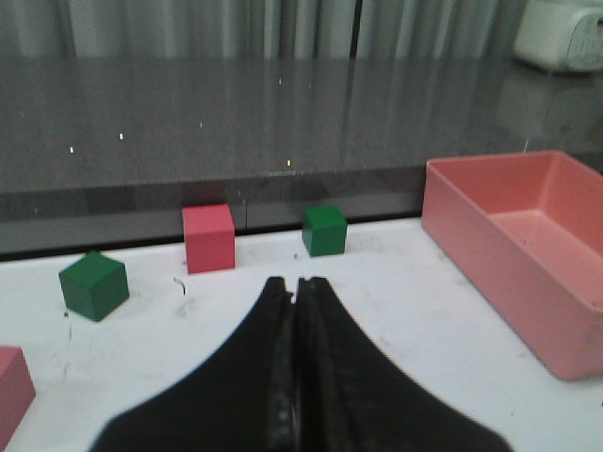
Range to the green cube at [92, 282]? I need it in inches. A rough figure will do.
Approx. 19in
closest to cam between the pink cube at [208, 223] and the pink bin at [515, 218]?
The pink cube
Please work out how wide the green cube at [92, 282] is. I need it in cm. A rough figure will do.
Approx. 7cm
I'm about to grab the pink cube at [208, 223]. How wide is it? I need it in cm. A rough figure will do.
Approx. 6cm
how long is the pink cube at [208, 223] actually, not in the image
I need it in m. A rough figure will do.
Approx. 0.08m
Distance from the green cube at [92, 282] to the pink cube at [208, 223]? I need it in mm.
Approx. 146mm
